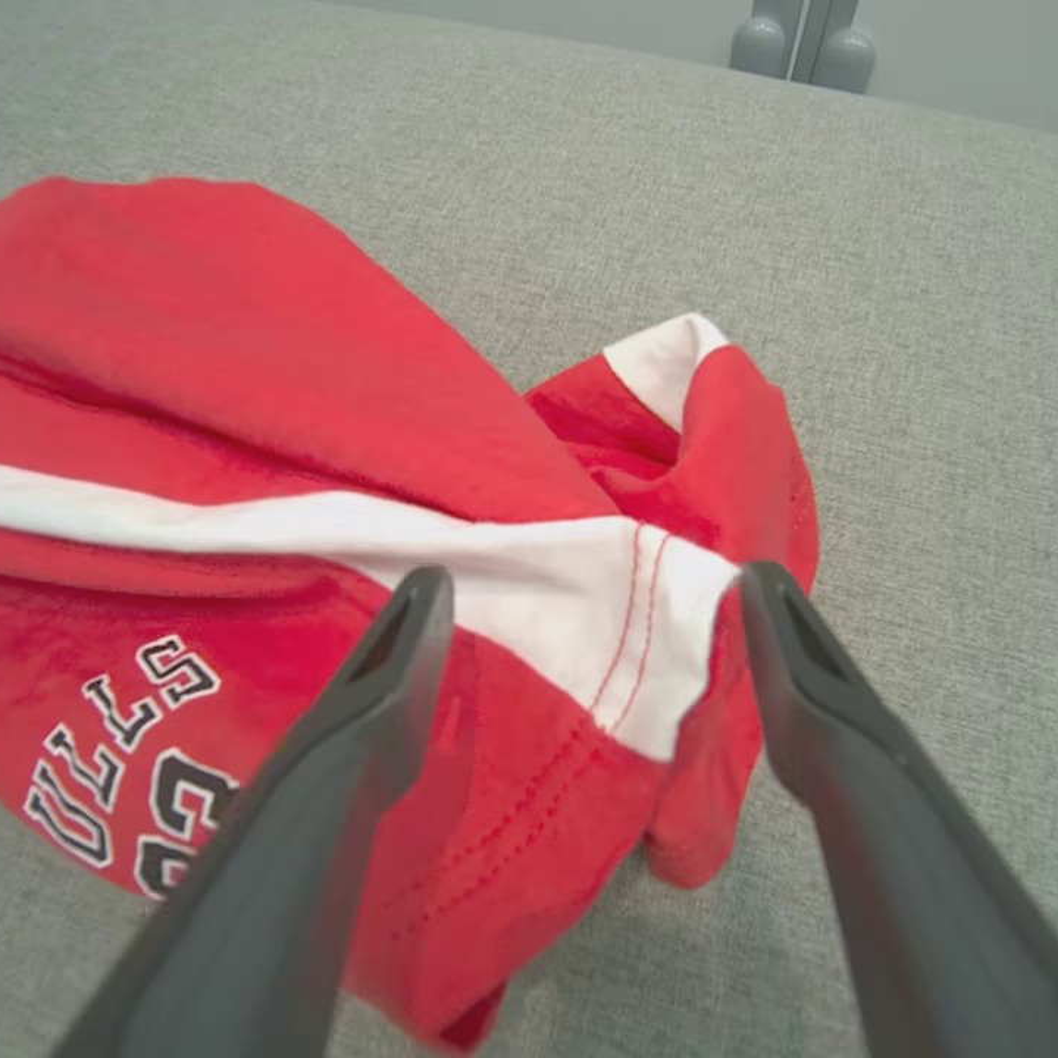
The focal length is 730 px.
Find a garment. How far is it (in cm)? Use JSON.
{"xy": [88, 443], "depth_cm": 13.9}
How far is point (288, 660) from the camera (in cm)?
13.1
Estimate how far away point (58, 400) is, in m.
0.144
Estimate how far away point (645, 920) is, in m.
0.160
